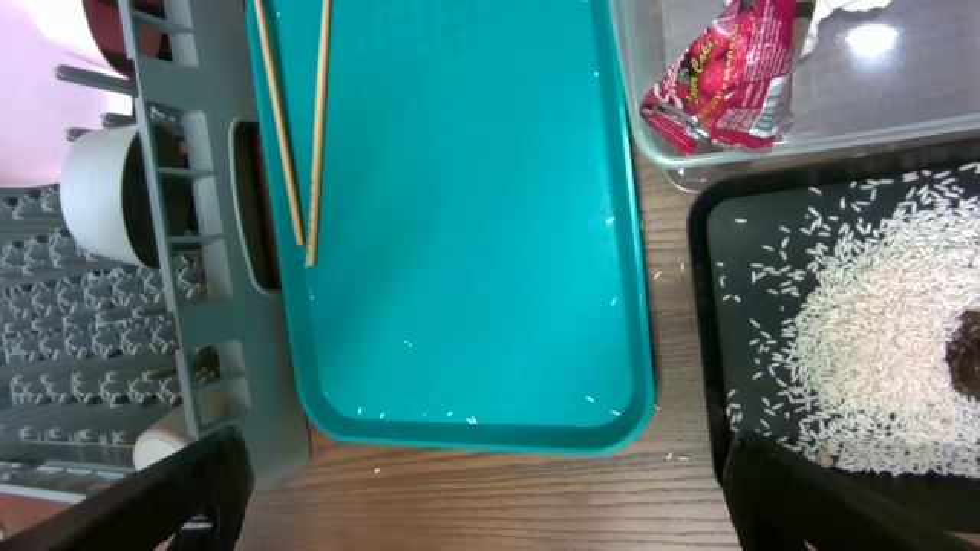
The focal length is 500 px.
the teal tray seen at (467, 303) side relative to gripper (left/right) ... left
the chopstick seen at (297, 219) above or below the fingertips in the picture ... above
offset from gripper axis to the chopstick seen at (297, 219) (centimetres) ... left by 16.5, down by 6.4
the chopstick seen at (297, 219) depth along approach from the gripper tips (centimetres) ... 33.6
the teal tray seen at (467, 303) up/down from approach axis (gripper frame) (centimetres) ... down by 10.6
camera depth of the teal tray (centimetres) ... 37.6
